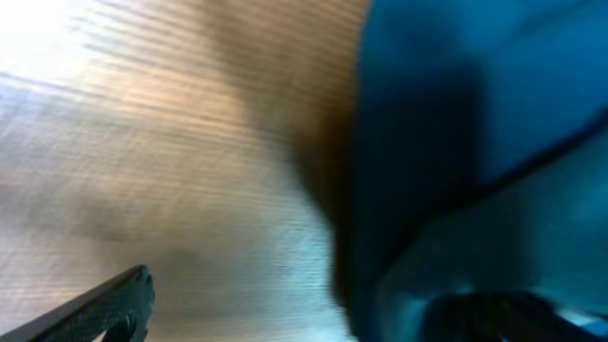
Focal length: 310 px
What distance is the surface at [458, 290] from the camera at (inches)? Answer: About 3.7 inches from the camera.
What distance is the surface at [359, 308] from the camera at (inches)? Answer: About 6.4 inches from the camera.
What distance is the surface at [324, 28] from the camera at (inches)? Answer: About 3.8 inches from the camera.
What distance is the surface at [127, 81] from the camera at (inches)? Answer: About 3.4 inches from the camera.
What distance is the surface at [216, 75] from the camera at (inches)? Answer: About 3.7 inches from the camera.
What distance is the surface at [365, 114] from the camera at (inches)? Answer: About 4.6 inches from the camera.
